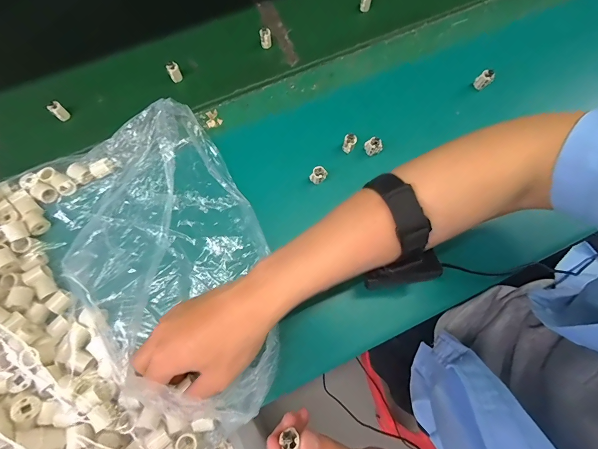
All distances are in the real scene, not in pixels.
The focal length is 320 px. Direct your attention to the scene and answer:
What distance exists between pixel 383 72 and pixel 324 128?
0.124m

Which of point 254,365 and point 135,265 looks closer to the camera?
point 254,365

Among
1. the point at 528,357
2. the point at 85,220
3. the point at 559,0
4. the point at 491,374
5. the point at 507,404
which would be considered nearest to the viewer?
the point at 507,404

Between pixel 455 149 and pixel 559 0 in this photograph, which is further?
pixel 559 0

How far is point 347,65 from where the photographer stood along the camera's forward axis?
43.8cm

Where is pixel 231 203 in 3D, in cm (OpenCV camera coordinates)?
(-7.9, -2.5, 37.3)

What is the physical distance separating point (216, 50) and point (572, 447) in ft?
1.805

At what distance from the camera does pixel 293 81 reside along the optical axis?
43.1cm

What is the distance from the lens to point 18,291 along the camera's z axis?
316mm

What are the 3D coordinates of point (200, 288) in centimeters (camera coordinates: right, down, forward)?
(-10.4, 6.8, 33.8)

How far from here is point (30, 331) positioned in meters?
0.303

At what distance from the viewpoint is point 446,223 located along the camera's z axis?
24.0cm

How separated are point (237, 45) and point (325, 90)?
0.148 metres

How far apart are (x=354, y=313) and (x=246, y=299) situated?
15.8 cm

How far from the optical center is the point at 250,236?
0.362 metres

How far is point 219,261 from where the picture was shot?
0.350m

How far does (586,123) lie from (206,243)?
34.1 cm

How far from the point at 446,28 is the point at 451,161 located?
1.090 feet

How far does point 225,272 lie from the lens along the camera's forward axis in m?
0.347

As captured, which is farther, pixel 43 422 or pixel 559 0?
pixel 559 0

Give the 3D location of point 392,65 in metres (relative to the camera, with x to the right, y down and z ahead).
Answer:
(0.134, -0.228, 0.455)

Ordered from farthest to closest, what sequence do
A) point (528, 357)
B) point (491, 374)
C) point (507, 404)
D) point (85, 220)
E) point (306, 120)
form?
point (306, 120)
point (85, 220)
point (528, 357)
point (491, 374)
point (507, 404)

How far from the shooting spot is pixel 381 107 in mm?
464
